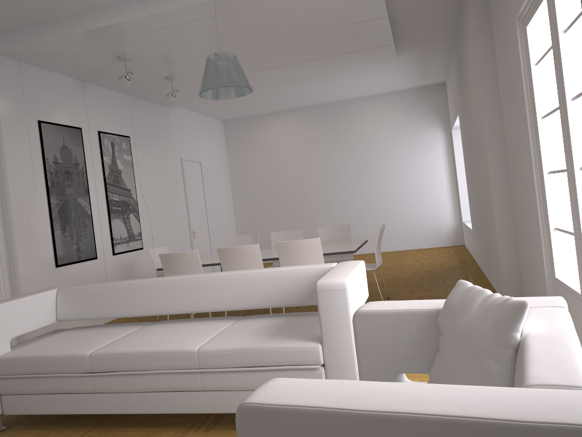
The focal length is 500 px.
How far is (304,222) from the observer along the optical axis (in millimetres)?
11748

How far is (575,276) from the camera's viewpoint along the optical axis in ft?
10.9

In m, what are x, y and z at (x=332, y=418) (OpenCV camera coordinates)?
(0.09, 0.46, 1.10)

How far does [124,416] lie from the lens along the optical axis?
3.41m

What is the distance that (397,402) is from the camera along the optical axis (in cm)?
108

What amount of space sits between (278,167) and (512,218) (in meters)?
7.20

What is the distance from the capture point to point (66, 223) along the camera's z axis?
6293 millimetres

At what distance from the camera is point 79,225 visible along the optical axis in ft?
21.4

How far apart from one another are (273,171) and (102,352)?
8.97 meters

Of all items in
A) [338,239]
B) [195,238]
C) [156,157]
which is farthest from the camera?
[195,238]

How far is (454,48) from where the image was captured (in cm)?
768

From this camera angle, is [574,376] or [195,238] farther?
[195,238]

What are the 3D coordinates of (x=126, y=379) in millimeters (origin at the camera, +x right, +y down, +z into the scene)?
(-1012, 1052, 3099)

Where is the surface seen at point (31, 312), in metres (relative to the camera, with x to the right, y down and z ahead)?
(-1.92, 0.77, 3.72)

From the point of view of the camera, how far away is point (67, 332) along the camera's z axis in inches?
152

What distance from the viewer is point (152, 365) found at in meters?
3.04

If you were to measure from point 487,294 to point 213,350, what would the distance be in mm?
1749

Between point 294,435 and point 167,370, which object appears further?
point 167,370

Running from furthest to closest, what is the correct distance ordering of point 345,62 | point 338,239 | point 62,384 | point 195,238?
point 195,238 > point 345,62 > point 338,239 > point 62,384

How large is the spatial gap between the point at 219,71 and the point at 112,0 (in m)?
1.87

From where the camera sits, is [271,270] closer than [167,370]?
No

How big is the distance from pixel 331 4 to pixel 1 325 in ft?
13.8

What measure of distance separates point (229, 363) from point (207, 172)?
8.39m
